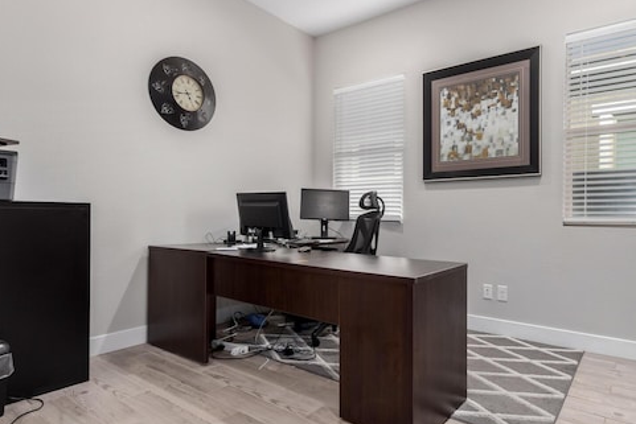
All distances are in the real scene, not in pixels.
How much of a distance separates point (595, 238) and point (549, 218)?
1.08 feet

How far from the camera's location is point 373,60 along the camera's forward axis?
153 inches

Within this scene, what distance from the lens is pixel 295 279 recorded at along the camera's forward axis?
6.86ft

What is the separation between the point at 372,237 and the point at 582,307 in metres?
1.62

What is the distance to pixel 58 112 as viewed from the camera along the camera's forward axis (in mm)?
2614

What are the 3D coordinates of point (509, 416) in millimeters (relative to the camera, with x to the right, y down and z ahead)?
(939, 1000, 1790)

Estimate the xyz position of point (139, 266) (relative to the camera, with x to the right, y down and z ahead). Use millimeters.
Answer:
(-1324, 407, 3004)

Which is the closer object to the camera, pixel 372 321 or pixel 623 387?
pixel 372 321

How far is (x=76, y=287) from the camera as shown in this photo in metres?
2.31

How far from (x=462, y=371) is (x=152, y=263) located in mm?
2299

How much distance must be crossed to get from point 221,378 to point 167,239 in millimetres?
1289

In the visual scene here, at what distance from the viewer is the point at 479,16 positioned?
10.3ft

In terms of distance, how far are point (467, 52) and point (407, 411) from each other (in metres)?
2.92

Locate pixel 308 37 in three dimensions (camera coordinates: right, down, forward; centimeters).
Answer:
(-9, -198, 437)

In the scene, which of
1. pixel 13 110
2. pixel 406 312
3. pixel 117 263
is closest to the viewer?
pixel 406 312

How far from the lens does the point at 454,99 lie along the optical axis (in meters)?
3.27

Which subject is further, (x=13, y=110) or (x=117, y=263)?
(x=117, y=263)

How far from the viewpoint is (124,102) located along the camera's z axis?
2927 mm

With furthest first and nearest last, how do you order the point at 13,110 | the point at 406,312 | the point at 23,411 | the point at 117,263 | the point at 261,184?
the point at 261,184 > the point at 117,263 > the point at 13,110 > the point at 23,411 > the point at 406,312

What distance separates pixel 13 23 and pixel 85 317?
5.89 feet

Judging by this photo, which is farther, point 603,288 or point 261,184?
point 261,184

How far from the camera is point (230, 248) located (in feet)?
9.13

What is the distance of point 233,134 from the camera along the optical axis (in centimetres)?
361
